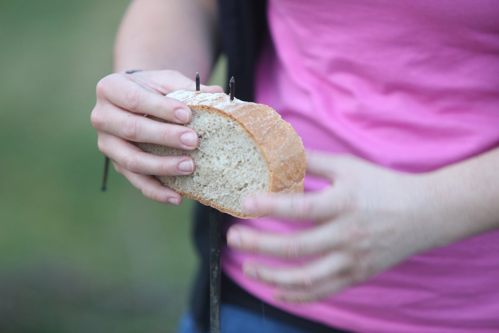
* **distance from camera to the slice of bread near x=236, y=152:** 44.2 cm
